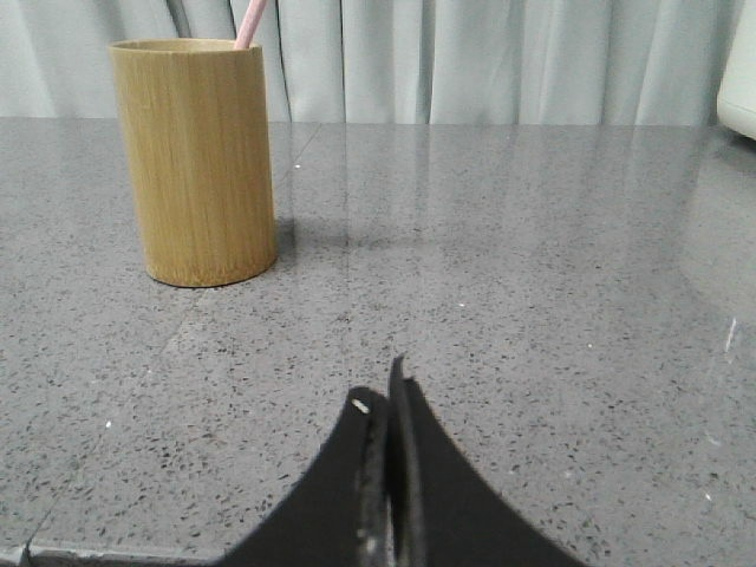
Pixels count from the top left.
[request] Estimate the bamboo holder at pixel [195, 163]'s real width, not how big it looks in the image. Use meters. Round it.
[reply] approximately 0.08 m
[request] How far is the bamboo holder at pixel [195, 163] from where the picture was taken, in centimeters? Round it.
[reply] approximately 31 cm
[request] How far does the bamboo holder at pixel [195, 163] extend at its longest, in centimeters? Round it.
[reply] approximately 15 cm
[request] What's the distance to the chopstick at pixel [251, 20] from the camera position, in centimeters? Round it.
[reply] approximately 31 cm
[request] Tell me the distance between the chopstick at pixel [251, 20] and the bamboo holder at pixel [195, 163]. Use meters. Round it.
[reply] approximately 0.08 m
